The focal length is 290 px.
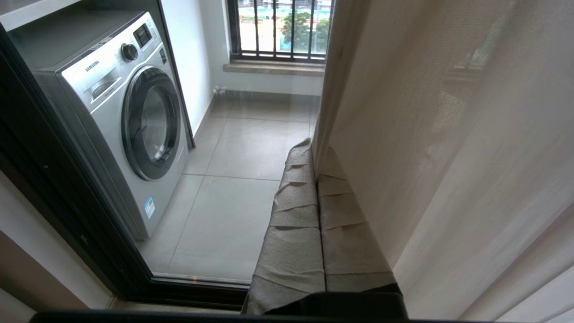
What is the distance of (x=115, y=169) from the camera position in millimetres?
892

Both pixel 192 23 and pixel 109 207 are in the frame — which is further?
pixel 192 23

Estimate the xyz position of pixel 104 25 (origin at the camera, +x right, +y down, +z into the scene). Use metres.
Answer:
(-0.612, -0.454, 0.924)

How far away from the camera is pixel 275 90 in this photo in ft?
5.938

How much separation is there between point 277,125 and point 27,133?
1.212 metres

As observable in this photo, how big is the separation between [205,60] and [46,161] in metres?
1.130

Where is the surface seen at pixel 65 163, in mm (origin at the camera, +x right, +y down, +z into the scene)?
(-517, -3, 648)

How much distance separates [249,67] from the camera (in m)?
1.718

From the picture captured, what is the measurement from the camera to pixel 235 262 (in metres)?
1.120

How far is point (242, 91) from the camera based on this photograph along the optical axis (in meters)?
1.831

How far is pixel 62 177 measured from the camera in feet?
2.211

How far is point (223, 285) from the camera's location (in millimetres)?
997

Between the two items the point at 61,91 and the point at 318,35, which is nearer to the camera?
the point at 61,91

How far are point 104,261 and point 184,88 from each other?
82.7 cm

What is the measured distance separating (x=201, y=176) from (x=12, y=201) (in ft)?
2.632

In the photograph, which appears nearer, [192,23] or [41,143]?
[41,143]

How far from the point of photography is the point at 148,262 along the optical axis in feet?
3.705

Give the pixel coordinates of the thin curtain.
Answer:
[448, 134]
